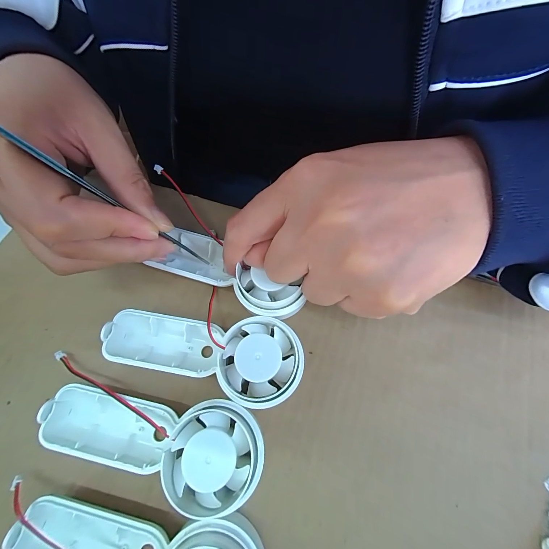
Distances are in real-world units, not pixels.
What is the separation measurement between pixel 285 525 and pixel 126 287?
6.38 inches

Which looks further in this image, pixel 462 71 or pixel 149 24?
pixel 149 24

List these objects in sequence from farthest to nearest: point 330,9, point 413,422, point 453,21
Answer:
point 413,422 > point 330,9 > point 453,21

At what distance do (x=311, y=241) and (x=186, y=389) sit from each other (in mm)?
115

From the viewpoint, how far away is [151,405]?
0.142 metres

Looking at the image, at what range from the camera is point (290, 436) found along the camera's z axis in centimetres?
14.7

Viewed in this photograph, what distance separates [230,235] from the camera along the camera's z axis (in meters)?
0.138

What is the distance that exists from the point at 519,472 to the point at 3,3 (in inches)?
14.24

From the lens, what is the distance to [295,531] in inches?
5.22

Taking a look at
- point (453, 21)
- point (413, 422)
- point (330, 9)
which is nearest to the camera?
point (453, 21)

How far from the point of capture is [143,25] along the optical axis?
14.0cm

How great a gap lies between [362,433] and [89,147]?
20.4 cm

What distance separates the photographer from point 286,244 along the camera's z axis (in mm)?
125

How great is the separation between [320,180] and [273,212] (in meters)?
0.026

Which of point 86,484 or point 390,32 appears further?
point 86,484

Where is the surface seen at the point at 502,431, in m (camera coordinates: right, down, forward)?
(0.123, 0.085, 0.147)

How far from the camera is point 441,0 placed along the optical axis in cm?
10.1

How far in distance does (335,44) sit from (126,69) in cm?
12.6

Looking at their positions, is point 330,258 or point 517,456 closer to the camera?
point 330,258

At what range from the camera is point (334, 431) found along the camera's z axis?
0.148 meters

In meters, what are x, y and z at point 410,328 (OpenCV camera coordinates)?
(0.084, 0.033, 0.168)

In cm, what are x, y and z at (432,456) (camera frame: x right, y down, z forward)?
(8.3, 9.5, 14.3)

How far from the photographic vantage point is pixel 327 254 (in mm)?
111
